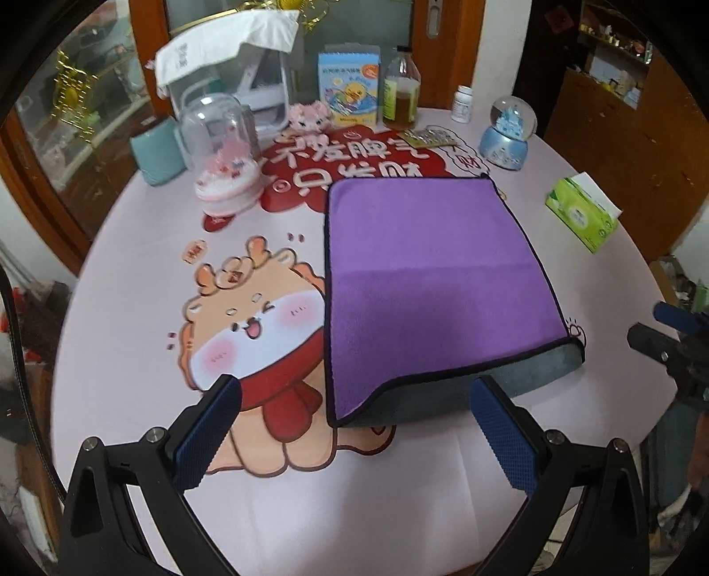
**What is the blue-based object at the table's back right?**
It is a snow globe.

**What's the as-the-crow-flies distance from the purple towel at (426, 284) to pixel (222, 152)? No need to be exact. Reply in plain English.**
Close to 0.32m.

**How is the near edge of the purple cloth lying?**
Folded over, showing a grey underside

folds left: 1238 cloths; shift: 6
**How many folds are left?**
1238 cloths

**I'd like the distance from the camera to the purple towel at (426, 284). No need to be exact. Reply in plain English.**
Around 0.29m.

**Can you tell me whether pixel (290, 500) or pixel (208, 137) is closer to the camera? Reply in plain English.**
Pretty sure it's pixel (290, 500).

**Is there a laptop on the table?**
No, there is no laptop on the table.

